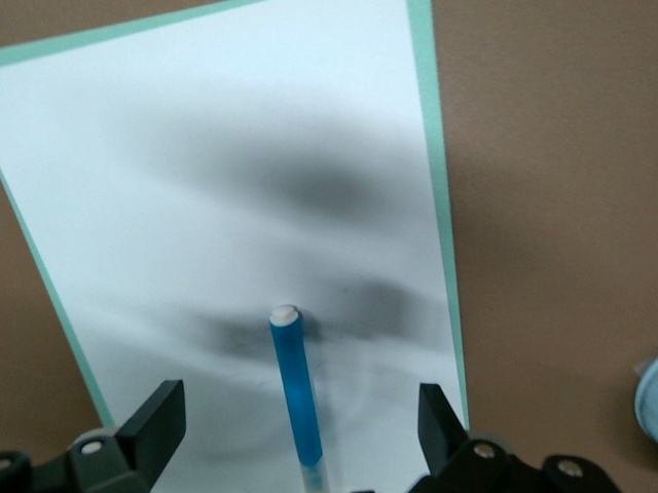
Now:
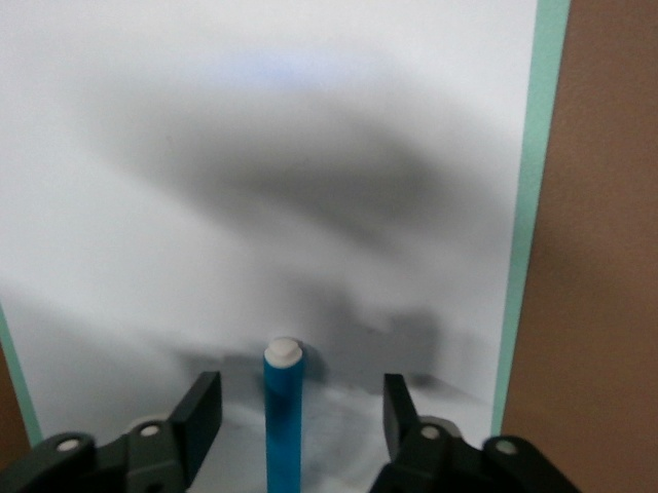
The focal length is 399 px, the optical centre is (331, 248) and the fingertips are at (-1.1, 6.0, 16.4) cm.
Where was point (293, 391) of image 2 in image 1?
[298, 353]
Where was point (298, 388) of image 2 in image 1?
[301, 347]
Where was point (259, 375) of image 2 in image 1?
[270, 338]
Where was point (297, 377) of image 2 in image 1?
[298, 337]
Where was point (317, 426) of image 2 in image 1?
[321, 373]
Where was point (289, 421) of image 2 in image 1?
[299, 376]
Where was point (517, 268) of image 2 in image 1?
[446, 241]
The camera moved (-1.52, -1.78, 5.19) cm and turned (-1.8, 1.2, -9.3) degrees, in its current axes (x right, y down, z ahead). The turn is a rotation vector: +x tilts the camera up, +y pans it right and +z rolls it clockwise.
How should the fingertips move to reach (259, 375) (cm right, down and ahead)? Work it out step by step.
Match in image 1: (270, 338)
Lens distortion: small
Without the rotation = (270, 338) rotated by (1.8, -1.2, 9.3) degrees = (249, 314)
Shift in y = 314 - 375 = -61 px
Pixels from centre = 314 - 248 = 66 px
Depth = (focal length * move down - pixels from centre * move ahead) / shift = (399 * (-1.78) - 66 * 5.19) / (-61) = (-710.22 - 342.54) / (-61) = -1052.76 / (-61) = 17.3 cm
Right of the camera = (x - centre x) * depth / focal length = (259 - 331) * 17.3 / 399 = -3.1 cm
Down from the camera = (y - centre y) * depth / focal length = (375 - 248) * 17.3 / 399 = 5.5 cm
Offset = (right, down, depth) - fingertips = (-3.1, 5.5, 17.3) - (-1.1, 6.0, 16.4) = (-2.0, -0.5, 0.9) cm
If I closed now, would that point be between the fingertips? maybe
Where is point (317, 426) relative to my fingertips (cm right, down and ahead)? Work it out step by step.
Match in image 1: (321, 373)
Lens distortion: small
Without the rotation = (321, 373) rotated by (1.8, -1.2, 9.3) degrees = (294, 356)
Shift in y = 356 - 426 = -70 px
Pixels from centre = 356 - 248 = 108 px
Depth = (focal length * move down - pixels from centre * move ahead) / shift = (399 * (-1.78) - 108 * 5.19) / (-70) = (-710.22 - 560.52) / (-70) = -1270.74 / (-70) = 18.2 cm
Right of the camera = (x - centre x) * depth / focal length = (317 - 331) * 18.2 / 399 = -0.6 cm
Down from the camera = (y - centre y) * depth / focal length = (426 - 248) * 18.2 / 399 = 8.1 cm
Offset = (right, down, depth) - fingertips = (-0.6, 8.1, 18.2) - (-1.1, 6.0, 16.4) = (0.5, 2.1, 1.8) cm
If I closed now, would that point be between the fingertips? no
